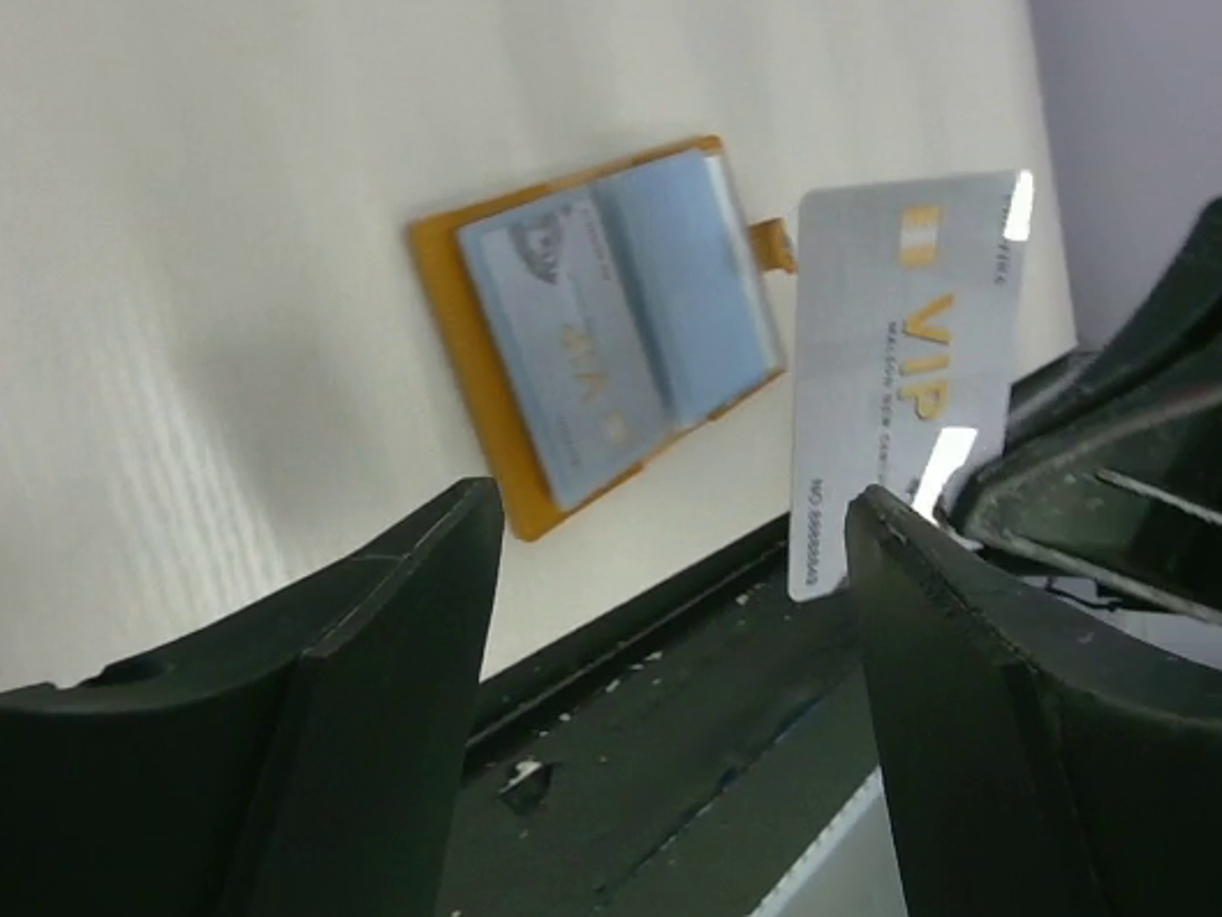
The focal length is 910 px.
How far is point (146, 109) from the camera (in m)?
0.21
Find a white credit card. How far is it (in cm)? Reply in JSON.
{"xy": [910, 265], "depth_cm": 18.1}
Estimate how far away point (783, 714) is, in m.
0.38
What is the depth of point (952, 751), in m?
0.09
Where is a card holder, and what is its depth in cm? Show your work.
Pixel: (595, 297)
Opposite edges: (573, 174), (671, 441)
Span in the image = sqrt((671 - 573)^2 + (441 - 174)^2) = 284 px
Actual span: about 10.0 cm
Distance from the camera = focal length * actual span / span in the image = 910 * 10.0 / 284 = 32.0 cm
